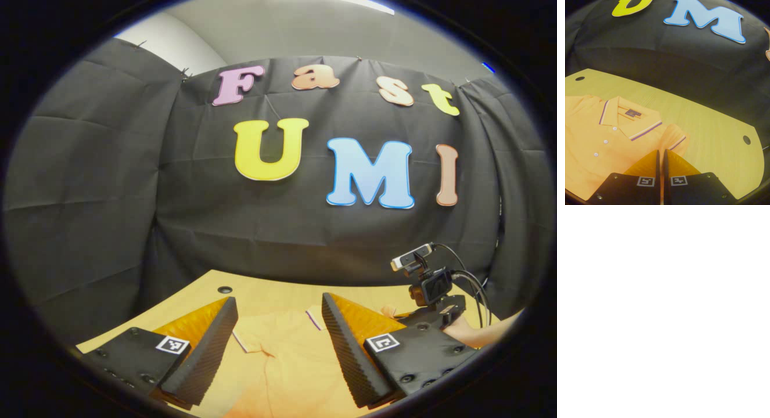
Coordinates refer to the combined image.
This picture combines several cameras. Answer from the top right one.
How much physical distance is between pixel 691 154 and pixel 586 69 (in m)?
0.740

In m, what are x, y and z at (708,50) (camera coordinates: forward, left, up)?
(0.321, -0.165, 0.235)

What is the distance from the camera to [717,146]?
0.225 metres

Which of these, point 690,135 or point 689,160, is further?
point 690,135

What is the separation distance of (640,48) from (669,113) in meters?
0.346

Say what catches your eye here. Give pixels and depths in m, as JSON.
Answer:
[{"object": "wooden table", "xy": [710, 124], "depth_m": 0.304}, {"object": "orange polo shirt", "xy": [587, 148], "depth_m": 0.128}]

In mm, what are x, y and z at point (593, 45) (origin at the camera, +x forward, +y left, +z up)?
(377, 446, 419)

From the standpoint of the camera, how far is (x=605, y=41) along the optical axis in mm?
361

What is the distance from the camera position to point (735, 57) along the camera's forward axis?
0.971 ft

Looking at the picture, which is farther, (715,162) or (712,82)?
(712,82)

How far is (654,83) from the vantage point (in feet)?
1.445

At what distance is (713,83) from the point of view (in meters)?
0.380

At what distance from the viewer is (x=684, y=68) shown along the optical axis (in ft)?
1.245

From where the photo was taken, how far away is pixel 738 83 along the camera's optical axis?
34.6 cm

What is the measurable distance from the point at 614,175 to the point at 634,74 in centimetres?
46.0

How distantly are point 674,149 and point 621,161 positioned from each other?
0.104 meters

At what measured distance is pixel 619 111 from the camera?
244 millimetres

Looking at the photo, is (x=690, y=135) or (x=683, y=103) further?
(x=683, y=103)
